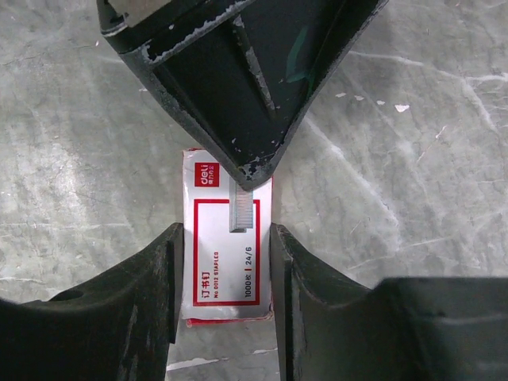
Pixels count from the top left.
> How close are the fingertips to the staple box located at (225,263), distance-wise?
I estimate 1.5 cm.
